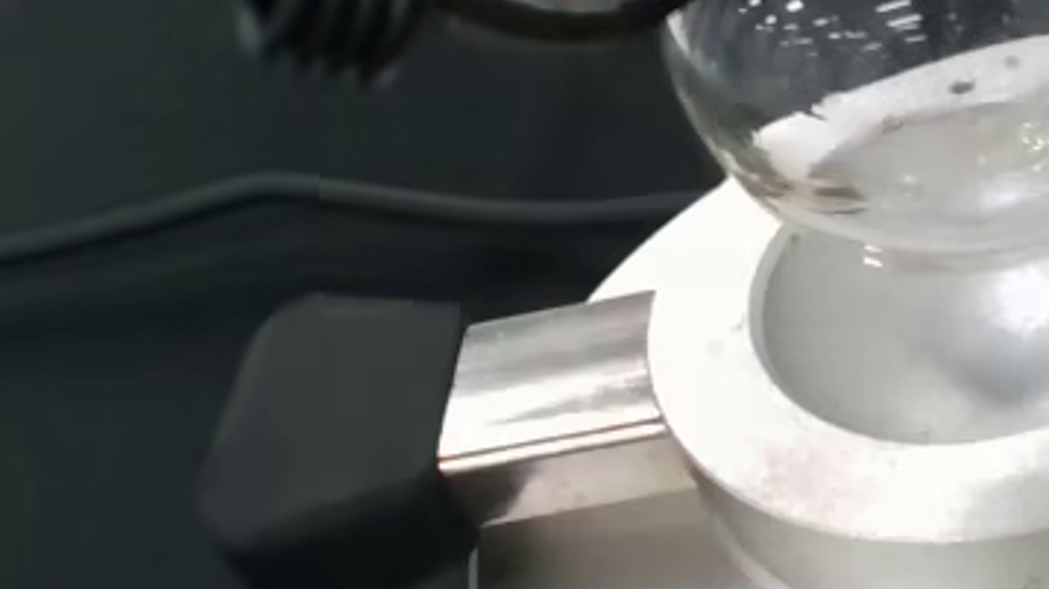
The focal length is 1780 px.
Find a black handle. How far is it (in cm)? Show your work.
Position in the image: (326, 502)
Edge pixels: (207, 463), (438, 453)
Size in pixels = √((438 − 207)² + (463 − 453)²) = 231 px
Physical size ≈ 2.9 cm
Distance from the camera = focal length × physical size ÷ size in pixels = 1780 × 2.9 ÷ 231 = 22.3 cm
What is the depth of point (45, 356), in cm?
44.5
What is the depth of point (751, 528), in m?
0.19
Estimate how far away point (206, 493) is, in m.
0.21
